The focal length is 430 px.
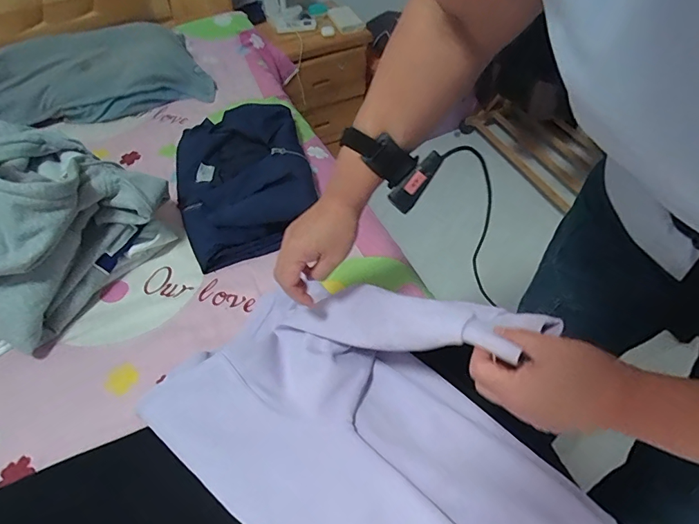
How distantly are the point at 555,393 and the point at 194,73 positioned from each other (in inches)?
43.73

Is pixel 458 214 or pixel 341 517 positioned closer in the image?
pixel 341 517

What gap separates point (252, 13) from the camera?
1.37 metres

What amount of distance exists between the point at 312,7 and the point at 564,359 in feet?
4.87

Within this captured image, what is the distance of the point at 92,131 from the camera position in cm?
99.6

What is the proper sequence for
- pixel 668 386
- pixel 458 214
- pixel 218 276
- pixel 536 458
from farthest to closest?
pixel 458 214, pixel 218 276, pixel 536 458, pixel 668 386

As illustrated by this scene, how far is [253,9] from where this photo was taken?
1.38 meters

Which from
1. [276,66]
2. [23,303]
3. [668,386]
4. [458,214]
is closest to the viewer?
[668,386]

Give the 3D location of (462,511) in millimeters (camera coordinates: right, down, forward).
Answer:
(118, 264, 467)

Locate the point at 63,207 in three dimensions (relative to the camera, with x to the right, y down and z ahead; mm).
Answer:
(-421, -81, 592)

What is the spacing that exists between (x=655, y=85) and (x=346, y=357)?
42.8 cm

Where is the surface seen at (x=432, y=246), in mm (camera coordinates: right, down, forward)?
(262, -51, 1417)

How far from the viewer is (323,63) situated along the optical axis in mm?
1362

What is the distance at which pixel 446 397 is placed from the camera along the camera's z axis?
0.56 metres

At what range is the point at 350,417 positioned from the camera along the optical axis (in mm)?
496

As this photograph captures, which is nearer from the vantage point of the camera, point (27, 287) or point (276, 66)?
point (27, 287)

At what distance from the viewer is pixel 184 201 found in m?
0.81

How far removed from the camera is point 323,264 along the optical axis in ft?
1.60

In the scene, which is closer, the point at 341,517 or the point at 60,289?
the point at 341,517

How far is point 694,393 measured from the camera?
311 millimetres

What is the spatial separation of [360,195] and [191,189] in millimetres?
476

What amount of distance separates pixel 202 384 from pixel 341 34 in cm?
124.2

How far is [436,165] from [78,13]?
1.18 meters
